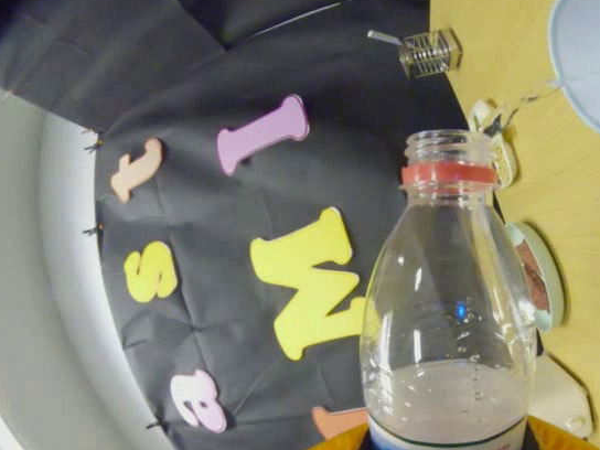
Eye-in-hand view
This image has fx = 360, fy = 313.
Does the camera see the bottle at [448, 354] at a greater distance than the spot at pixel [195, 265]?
no
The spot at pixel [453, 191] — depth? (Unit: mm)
101 mm
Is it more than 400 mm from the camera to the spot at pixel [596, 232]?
no
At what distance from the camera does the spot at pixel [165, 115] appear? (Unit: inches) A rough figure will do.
48 in
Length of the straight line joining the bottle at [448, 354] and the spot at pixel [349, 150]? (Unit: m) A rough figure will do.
0.84 m
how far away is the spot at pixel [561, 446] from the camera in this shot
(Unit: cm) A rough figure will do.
7 cm
